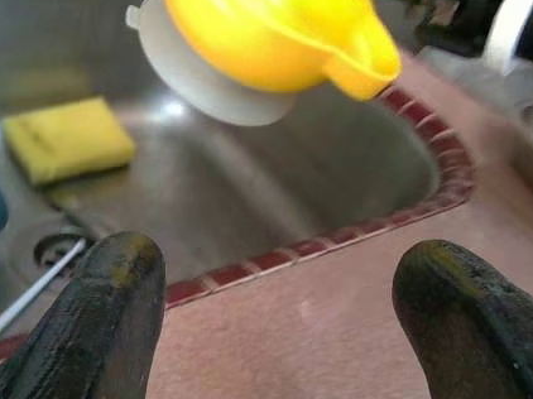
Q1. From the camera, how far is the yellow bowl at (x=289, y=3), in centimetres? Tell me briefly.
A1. In camera coordinates, the yellow bowl at (x=289, y=3) has a depth of 25 cm.

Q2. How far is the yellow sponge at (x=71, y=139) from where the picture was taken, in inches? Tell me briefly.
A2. The yellow sponge at (x=71, y=139) sits 17 in from the camera.

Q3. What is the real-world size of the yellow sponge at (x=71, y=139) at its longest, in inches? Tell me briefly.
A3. In real life, the yellow sponge at (x=71, y=139) is about 4 in long.

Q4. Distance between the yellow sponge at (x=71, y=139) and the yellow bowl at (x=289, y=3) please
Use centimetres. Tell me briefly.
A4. Going straight from the yellow sponge at (x=71, y=139) to the yellow bowl at (x=289, y=3) covers 25 cm.

